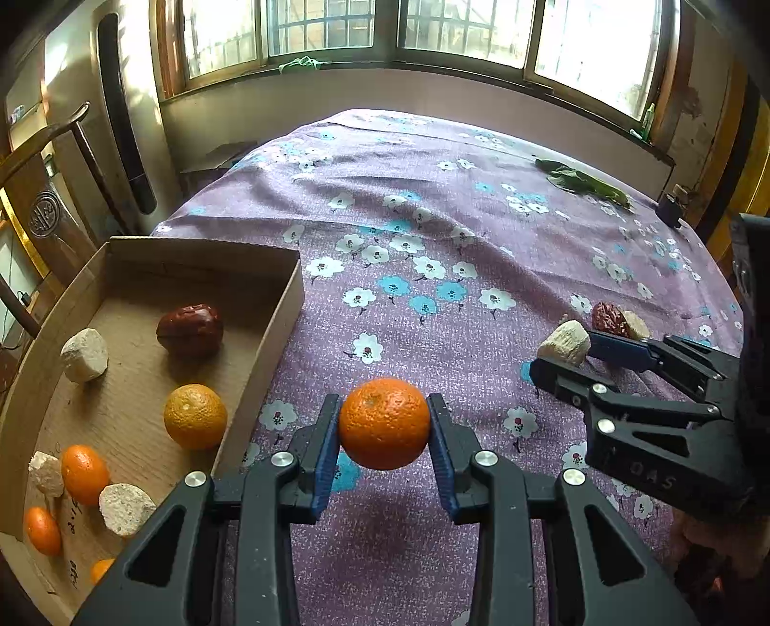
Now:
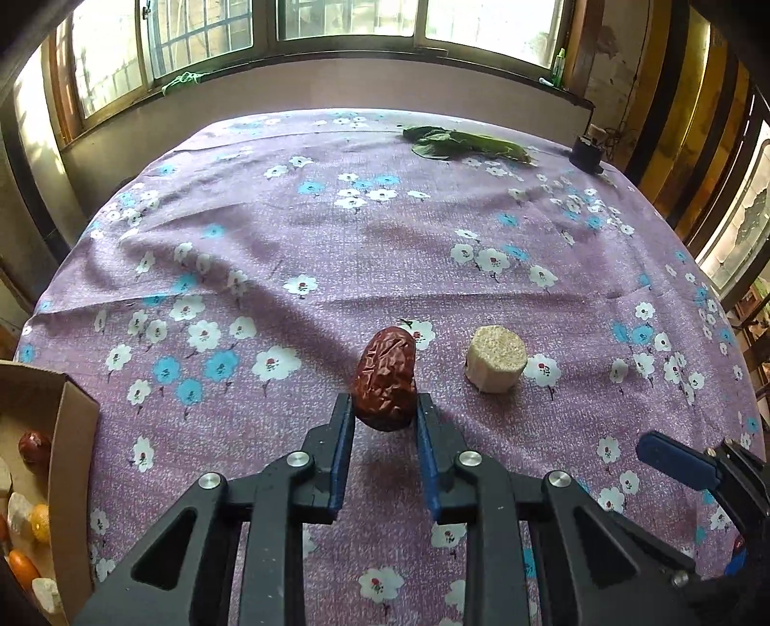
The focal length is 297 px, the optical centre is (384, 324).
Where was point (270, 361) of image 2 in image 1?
[492, 297]
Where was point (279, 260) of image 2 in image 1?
[483, 232]
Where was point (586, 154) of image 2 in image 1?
[670, 210]
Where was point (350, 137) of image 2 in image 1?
[496, 155]
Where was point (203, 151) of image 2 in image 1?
[358, 130]
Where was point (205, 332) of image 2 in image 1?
[430, 266]
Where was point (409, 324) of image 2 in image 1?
[577, 296]
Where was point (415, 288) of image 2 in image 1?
[576, 276]
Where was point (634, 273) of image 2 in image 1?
[699, 305]
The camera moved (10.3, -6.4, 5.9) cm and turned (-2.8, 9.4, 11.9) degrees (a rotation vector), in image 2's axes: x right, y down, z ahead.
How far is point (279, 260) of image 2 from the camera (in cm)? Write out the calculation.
Match in image 1: (483, 232)
Lens distortion: too large to triangulate
Depth by eye ≈ 20.0 cm
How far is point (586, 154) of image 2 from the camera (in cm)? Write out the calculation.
Match in image 1: (670, 210)
Lens distortion: too large to triangulate
Depth by eye ≈ 37.0 cm
